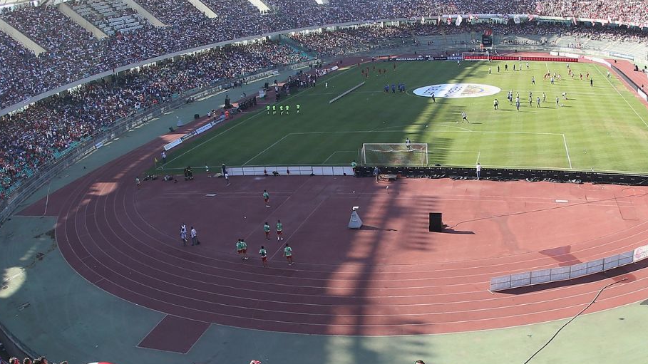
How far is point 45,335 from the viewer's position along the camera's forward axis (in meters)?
26.3

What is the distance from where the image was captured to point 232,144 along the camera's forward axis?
51098 mm

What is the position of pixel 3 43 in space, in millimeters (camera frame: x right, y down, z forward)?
(-25221, -11026, 59386)

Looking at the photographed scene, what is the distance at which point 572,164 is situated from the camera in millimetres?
40989

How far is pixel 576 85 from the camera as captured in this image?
64.4 metres

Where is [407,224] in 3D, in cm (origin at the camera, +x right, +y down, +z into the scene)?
(420, 209, 3375)

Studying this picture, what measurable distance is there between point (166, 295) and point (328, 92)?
40193mm

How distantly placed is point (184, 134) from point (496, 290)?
34.0 meters

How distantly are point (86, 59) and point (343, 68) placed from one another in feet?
92.9

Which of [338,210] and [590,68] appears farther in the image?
[590,68]

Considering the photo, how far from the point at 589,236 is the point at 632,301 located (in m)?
6.10

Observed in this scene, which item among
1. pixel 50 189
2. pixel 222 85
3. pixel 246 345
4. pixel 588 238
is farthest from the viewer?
pixel 222 85

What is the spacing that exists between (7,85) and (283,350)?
38.8 metres

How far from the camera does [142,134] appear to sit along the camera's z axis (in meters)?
56.3

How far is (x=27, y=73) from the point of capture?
56.7 m

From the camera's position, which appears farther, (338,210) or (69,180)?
(69,180)

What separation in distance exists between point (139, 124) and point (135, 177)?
48.9 ft

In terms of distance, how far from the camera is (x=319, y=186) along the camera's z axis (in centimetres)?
4073

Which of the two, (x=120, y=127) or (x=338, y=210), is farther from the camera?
(x=120, y=127)

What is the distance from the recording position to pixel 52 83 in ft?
188

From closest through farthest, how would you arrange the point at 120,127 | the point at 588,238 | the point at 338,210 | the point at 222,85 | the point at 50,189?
the point at 588,238
the point at 338,210
the point at 50,189
the point at 120,127
the point at 222,85

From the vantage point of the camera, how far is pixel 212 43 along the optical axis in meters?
78.2

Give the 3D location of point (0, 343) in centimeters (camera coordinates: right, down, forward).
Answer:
(-1134, 579, 2594)
